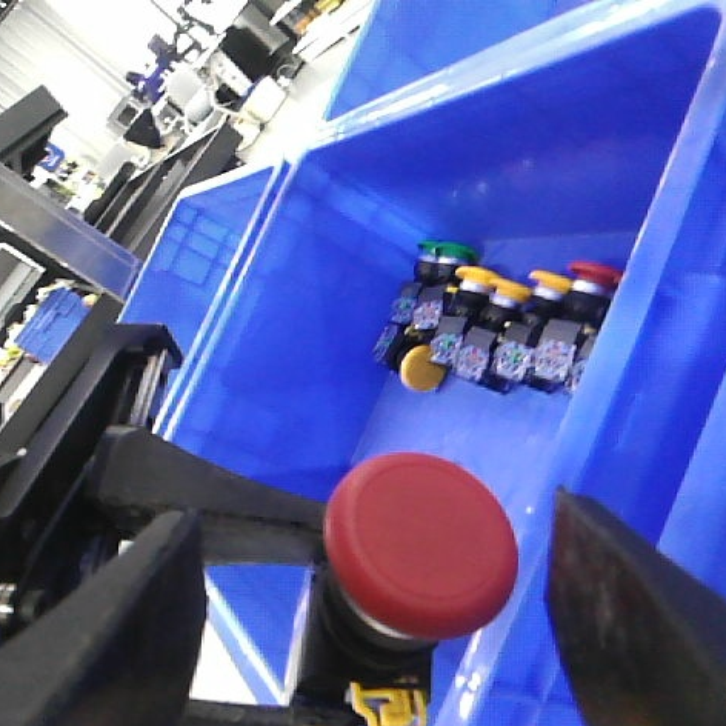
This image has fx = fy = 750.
Imagine the robot picked up the red button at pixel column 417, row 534 and placed it at the crate at pixel column 639, row 134. Would it have moved the object closer to the camera or farther from the camera?
[A] farther
[B] closer

[A] farther

Is the red button on the right-hand or left-hand side of the crate at pixel column 639, row 134 in this picture?
[A] right
[B] left

[B] left

Is the red button narrow enough to fit between gripper fingers that open to 0.9 in?
[A] No
[B] Yes

[A] No

On screen, is the crate at pixel column 639, row 134 positioned down or up compared with the red button?
[A] down
[B] up

[B] up

